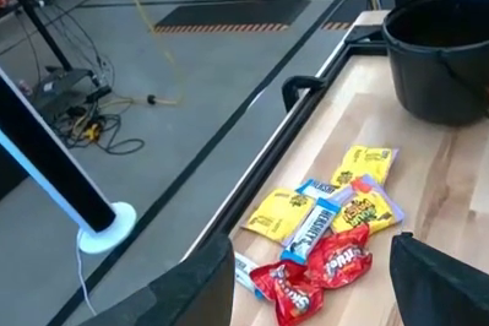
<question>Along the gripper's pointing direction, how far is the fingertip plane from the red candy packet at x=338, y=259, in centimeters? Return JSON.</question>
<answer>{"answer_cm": 29.0}</answer>
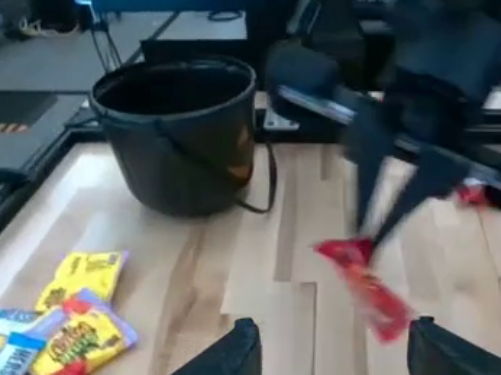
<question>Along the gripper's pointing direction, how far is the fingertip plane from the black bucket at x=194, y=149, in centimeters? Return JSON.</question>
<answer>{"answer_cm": 37.3}</answer>
